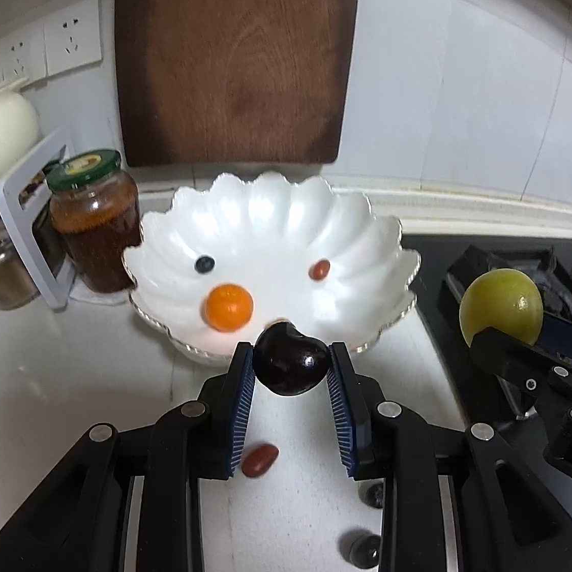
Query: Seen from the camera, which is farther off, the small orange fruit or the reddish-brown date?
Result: reddish-brown date
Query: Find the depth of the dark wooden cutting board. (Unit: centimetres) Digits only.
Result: 27
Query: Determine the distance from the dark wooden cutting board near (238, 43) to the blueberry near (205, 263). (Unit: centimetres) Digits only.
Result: 25
